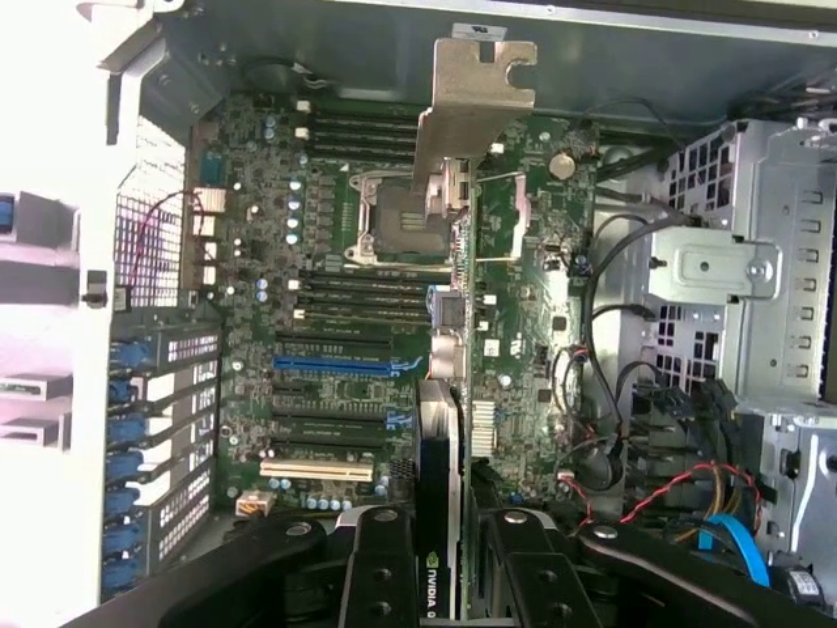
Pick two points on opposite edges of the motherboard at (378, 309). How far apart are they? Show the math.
True size ~ 28.9 cm
Edge pixels: (209, 298), (578, 322)
Apparent size = sqrt((578 - 209)**2 + (322 - 298)**2) = 370 px
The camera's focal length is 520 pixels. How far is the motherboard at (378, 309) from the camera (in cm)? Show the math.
Distance from the camera = focal length * true size / apparent size = 520 * 28.9 / 370 = 40.6 cm
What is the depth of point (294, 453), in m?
0.403
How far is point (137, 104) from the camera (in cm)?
26.2
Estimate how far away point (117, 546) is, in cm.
28.1
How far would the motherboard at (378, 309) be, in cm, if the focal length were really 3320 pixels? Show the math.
Distance from the camera = focal length * true size / apparent size = 3320 * 28.9 / 370 = 259.3 cm
